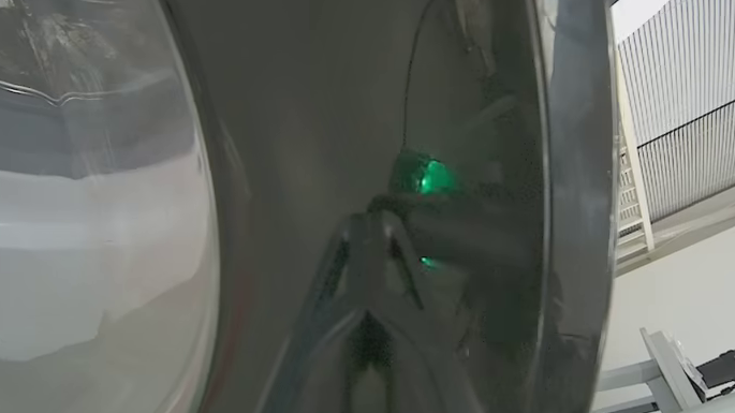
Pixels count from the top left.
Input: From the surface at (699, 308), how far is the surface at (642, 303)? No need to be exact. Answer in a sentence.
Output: The surface at (642, 303) lies at a distance from the surface at (699, 308) of about 0.2 m.
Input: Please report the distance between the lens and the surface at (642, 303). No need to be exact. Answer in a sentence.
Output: From where the picture was taken, the surface at (642, 303) is about 2.0 m away.
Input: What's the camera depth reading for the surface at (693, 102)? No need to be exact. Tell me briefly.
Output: The camera depth at the surface at (693, 102) is 1.7 m.
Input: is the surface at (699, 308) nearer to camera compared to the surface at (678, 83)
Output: No.
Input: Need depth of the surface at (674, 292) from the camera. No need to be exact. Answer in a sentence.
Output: From the viewpoint of this photo, the surface at (674, 292) is 1.9 m away.
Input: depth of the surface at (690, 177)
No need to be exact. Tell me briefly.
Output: The depth of the surface at (690, 177) is 2.0 m.
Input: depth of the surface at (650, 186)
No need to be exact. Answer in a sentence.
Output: From the lens, the surface at (650, 186) is about 1.9 m away.
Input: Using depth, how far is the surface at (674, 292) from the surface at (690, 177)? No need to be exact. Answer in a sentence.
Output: Measured point to point, the surface at (674, 292) and the surface at (690, 177) are 0.4 m apart.
